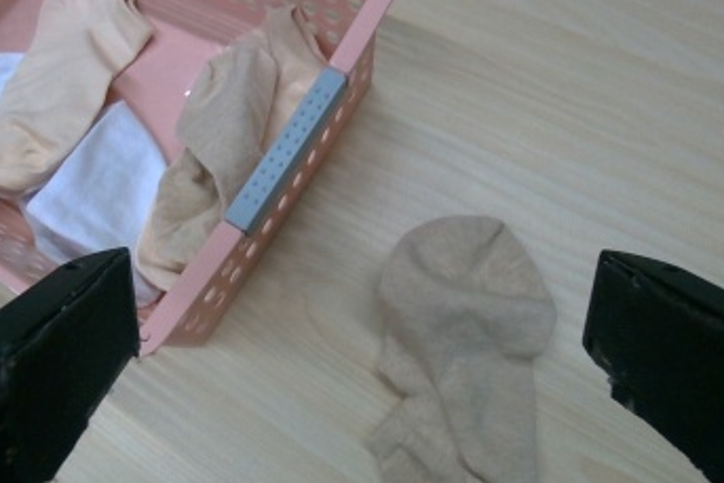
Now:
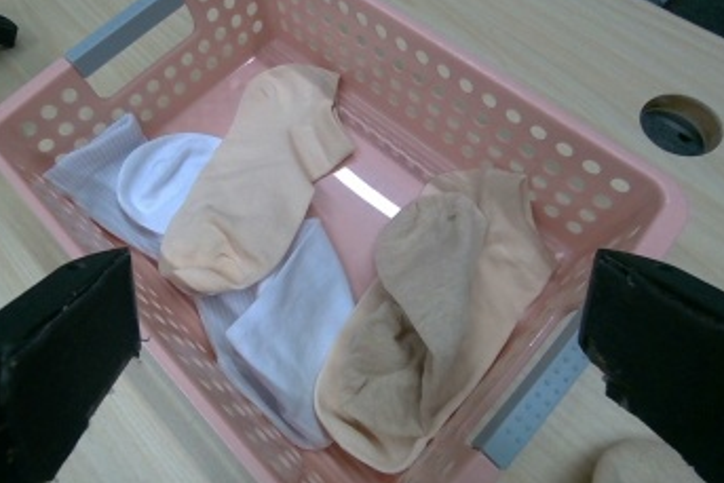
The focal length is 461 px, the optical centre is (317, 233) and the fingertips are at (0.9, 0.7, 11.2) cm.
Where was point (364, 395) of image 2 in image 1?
[173, 238]
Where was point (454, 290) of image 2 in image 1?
[232, 116]
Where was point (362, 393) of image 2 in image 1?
[172, 237]
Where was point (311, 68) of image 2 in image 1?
out of view
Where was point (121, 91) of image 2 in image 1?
out of view
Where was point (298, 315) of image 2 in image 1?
[107, 186]
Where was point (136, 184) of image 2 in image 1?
out of view
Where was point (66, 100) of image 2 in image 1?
out of view
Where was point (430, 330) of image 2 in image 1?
[209, 154]
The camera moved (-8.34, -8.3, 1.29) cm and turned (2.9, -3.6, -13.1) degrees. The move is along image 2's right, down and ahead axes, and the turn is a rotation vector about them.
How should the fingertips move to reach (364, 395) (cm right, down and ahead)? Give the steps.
Same point in image 1: (173, 238)
Lens distortion: small
Corrected for the turn = (173, 238) rotated by (-2.9, 3.6, 13.1) degrees = (204, 232)
Disparity in y = 232 - 395 = -163 px
Pixels from centre = 232 - 233 = -1 px
Depth = (focal length * move down - pixels from centre * move ahead) / disparity = (461 * (-8.3) - (-1) * 1.29) / (-163) = (-3826.3 - (-1.29)) / (-163) = -3825.01 / (-163) = 23.5 cm
Right of the camera = (x - centre x) * depth / focal length = (364 - 317) * 23.5 / 461 = 2.4 cm
Down from the camera = (y - centre y) * depth / focal length = (395 - 233) * 23.5 / 461 = 8.3 cm
Offset = (right, down, depth) - fingertips = (2.4, 8.3, 23.5) - (0.9, 0.7, 11.2) = (1.5, 7.6, 12.3) cm
Is that point where the fingertips would close? no
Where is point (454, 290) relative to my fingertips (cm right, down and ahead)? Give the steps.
Same point in image 1: (232, 116)
Lens distortion: small
Corrected for the turn = (232, 116) rotated by (-2.9, 3.6, 13.1) degrees = (288, 129)
Disparity in x = 288 - 454 = -166 px
Pixels from centre = 288 - 317 = -29 px
Depth = (focal length * move right - pixels from centre * move ahead) / disparity = (461 * (-8.34) - (-29) * 1.29) / (-166) = (-3844.74 - (-37.41)) / (-166) = -3807.33 / (-166) = 22.9 cm
Right of the camera = (x - centre x) * depth / focal length = (454 - 317) * 22.9 / 461 = 6.8 cm
Down from the camera = (y - centre y) * depth / focal length = (290 - 233) * 22.9 / 461 = 2.8 cm
Offset = (right, down, depth) - fingertips = (6.8, 2.8, 22.9) - (0.9, 0.7, 11.2) = (5.9, 2.1, 11.7) cm
Is that point where the fingertips would close? no
